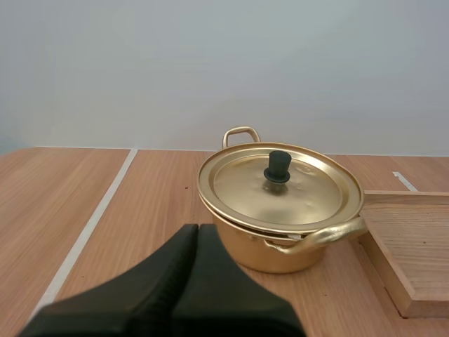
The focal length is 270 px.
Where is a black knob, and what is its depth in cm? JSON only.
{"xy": [276, 172], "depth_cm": 27.4}
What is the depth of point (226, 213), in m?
0.24
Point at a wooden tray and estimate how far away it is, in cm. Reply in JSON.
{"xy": [405, 243], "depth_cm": 30.0}
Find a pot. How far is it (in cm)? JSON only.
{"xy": [281, 201], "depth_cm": 25.3}
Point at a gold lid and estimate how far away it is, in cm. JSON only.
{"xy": [321, 196], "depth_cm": 26.5}
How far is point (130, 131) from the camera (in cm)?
47.1
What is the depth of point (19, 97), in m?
0.43
